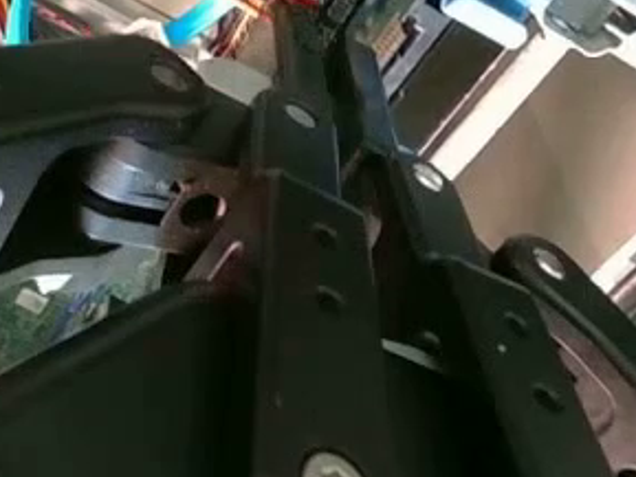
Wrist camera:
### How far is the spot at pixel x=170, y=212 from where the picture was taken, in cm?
11.8 cm

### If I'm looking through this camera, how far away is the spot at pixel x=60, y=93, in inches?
3.8 in

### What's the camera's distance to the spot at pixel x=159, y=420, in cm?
7.4 cm

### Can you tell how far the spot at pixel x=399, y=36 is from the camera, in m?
0.177 m

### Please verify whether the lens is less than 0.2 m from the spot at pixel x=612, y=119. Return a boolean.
False

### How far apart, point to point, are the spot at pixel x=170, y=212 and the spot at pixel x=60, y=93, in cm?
2.7 cm

